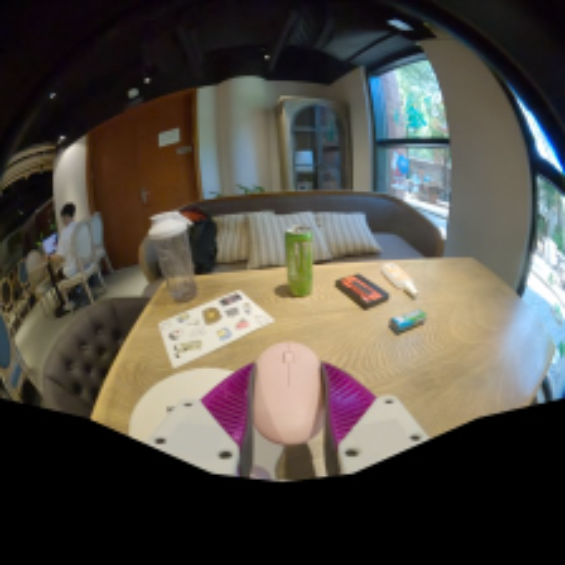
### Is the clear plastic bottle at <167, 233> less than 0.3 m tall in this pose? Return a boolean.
true

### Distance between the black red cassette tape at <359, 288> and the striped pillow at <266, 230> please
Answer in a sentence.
In the real scene, the black red cassette tape at <359, 288> and the striped pillow at <266, 230> are separated by 0.879 m, point to point.

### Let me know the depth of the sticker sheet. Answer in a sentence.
From where the picture was taken, the sticker sheet is about 0.403 m away.

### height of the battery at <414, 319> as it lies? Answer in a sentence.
In this pose, the height of the battery at <414, 319> is 0.022 m.

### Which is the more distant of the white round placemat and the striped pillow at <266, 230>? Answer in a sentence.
Depth comparison of the white round placemat and the striped pillow at <266, 230>: the farther is the striped pillow.

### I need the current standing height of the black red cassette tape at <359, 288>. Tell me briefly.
The black red cassette tape at <359, 288> stands 0.017 m high.

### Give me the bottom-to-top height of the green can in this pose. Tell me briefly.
As it sits, the green can is 0.148 m tall.

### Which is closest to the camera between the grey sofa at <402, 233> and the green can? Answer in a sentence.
In the depth comparison of the grey sofa at <402, 233> and the green can, the closer one is the green can.

